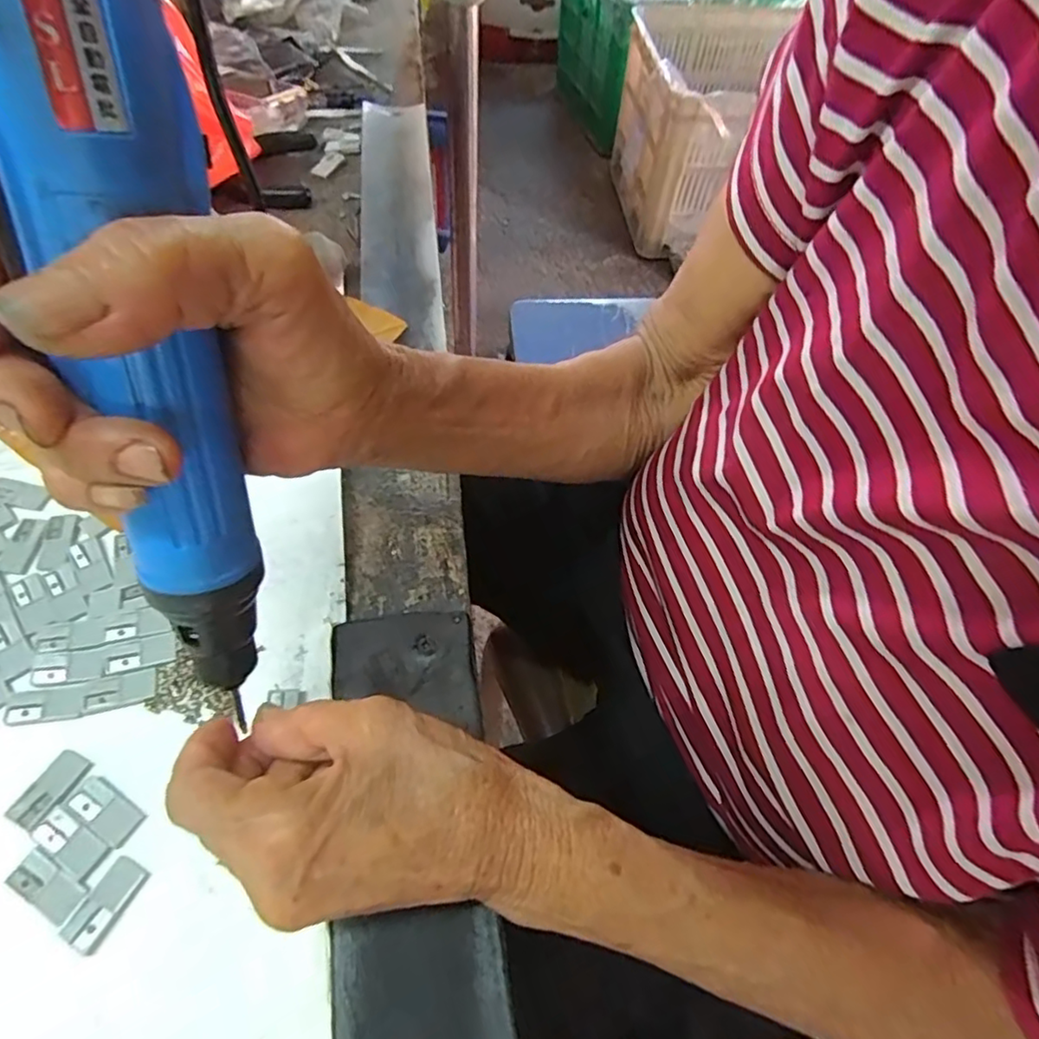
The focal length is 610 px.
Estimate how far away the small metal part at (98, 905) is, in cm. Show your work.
Opposite edges: (138, 864), (71, 947)
Real size ≈ 3.7 cm
Size in the image = √((138 - 71)² + (947 - 864)²) = 107 px
Distance from the camera = focal length · real size / size in the image = 610 · 3.7 / 107 = 21.1 cm
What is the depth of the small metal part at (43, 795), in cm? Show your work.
Opposite edges: (81, 755), (17, 824)
Real size ≈ 3.6 cm
Size in the image = √((81 - 17)² + (824 - 755)²) = 94 px
Distance from the camera = focal length · real size / size in the image = 610 · 3.6 / 94 = 23.4 cm
